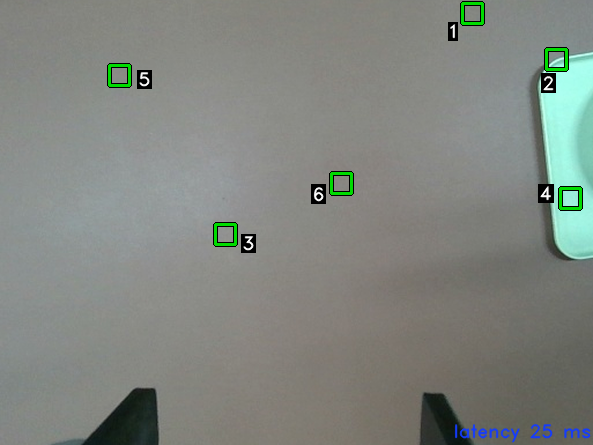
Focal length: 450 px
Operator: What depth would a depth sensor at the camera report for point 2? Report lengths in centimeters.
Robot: around 56.8 cm
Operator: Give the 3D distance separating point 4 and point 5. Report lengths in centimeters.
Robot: around 62.0 cm
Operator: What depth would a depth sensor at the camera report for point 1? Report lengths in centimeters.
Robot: around 58.1 cm
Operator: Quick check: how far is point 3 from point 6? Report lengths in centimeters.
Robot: around 17.1 cm
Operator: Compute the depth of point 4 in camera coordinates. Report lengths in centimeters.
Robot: around 57.9 cm
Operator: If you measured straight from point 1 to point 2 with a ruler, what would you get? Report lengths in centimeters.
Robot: around 12.3 cm
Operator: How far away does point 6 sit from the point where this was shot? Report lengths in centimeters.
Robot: around 60.2 cm
